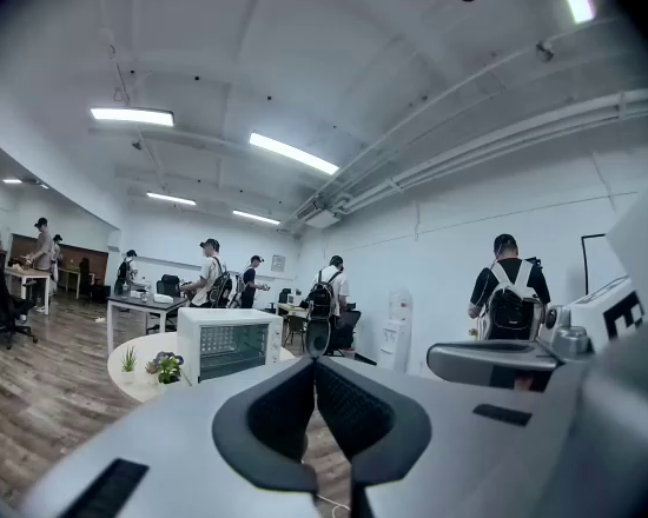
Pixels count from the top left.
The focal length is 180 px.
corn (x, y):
Not found.
